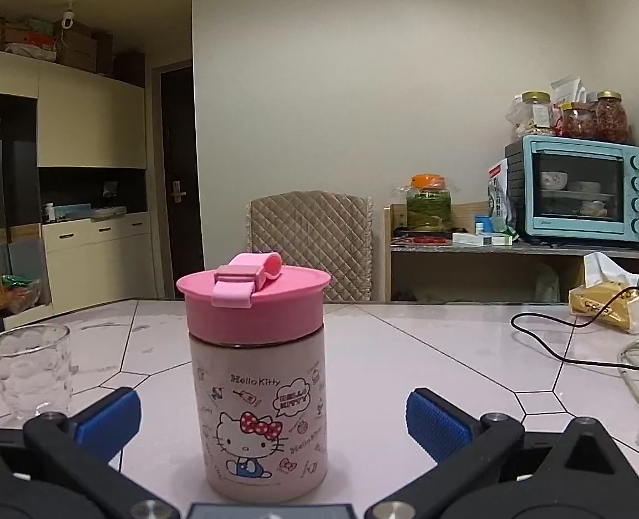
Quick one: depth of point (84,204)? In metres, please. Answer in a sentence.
The depth is 2.50 m.

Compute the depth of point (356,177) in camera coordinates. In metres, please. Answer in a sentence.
It's roughly 1.40 m from the lens.

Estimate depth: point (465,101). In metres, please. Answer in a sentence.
It's about 1.29 m away.

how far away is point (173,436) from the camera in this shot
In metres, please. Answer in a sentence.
That's 0.30 m.

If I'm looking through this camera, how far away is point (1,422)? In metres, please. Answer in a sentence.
The camera is 0.28 m from point (1,422).

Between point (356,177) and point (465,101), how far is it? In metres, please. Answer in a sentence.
I'd say 0.48 m.

